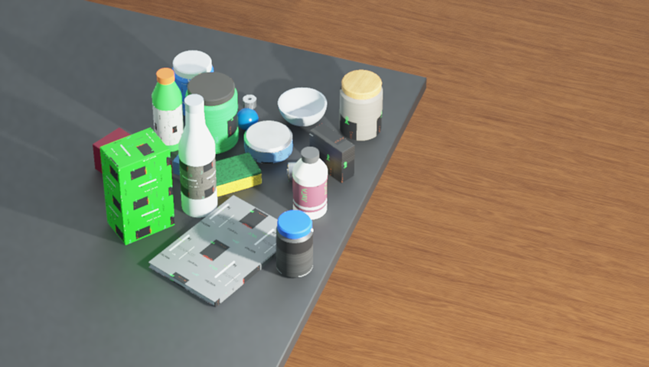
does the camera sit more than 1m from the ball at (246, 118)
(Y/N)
Y

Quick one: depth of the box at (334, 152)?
3.04m

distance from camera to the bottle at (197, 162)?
2.92m

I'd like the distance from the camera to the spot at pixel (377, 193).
3.98m

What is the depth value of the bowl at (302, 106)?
3.22m

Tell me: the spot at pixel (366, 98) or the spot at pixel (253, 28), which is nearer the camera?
the spot at pixel (366, 98)

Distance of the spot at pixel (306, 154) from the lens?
2.93m

